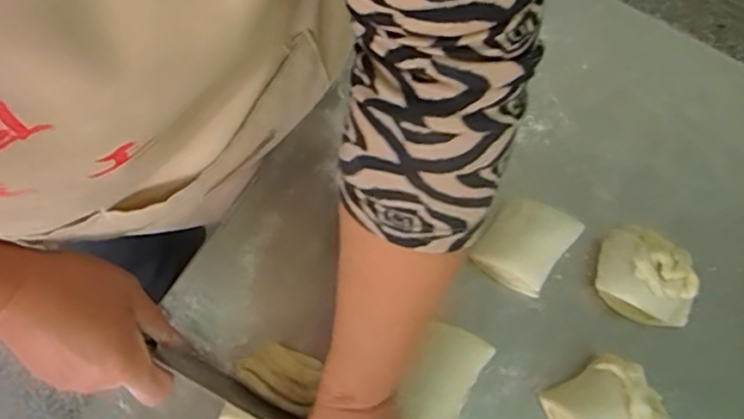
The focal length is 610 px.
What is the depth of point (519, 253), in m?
0.48
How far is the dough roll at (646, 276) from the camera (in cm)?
48.4
